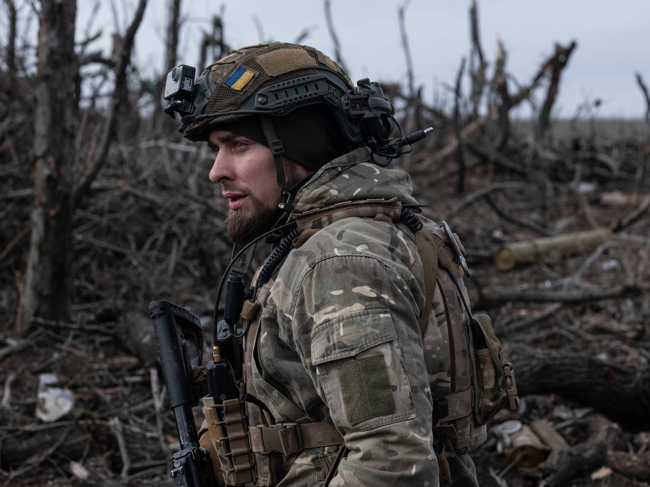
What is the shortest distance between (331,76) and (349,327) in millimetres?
871

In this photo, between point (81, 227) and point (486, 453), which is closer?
point (486, 453)

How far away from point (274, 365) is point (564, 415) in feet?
10.4

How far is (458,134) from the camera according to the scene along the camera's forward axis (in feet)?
33.1

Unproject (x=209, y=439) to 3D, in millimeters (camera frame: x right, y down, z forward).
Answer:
(-404, 686, 1943)

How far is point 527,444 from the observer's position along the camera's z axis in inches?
130

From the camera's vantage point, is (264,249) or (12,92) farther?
(12,92)

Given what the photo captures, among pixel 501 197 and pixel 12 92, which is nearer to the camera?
pixel 12 92

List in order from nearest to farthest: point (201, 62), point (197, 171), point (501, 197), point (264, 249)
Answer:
point (264, 249)
point (197, 171)
point (201, 62)
point (501, 197)

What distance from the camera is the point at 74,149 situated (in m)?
4.72

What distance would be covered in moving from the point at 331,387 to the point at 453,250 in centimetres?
64

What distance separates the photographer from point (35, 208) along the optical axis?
14.6 feet

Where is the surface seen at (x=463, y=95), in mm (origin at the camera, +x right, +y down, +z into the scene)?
(2629, -2821, 10504)

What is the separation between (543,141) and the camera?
1165 centimetres

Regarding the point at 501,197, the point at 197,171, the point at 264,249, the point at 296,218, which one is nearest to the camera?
the point at 296,218

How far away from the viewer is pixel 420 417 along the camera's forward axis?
4.02 ft

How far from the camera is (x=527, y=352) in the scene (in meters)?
3.84

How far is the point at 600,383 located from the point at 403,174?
2.75 meters

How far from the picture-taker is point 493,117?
1265 centimetres

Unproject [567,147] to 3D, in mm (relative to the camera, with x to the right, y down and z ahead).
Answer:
(5437, -2142, 12333)

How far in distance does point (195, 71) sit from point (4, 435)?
2787 mm

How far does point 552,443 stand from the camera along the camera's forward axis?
3.42 metres

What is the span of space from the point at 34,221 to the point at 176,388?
3.21m
